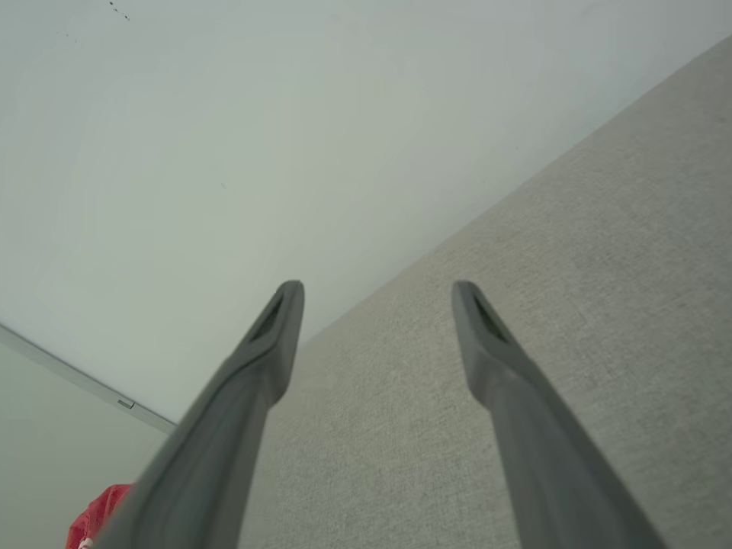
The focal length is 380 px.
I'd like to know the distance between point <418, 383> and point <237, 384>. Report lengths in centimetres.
24.4
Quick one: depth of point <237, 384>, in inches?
3.0
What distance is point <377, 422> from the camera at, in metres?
0.306
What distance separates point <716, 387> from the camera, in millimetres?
161
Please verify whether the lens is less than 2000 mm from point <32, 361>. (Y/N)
Y.
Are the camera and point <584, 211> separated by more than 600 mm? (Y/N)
N.
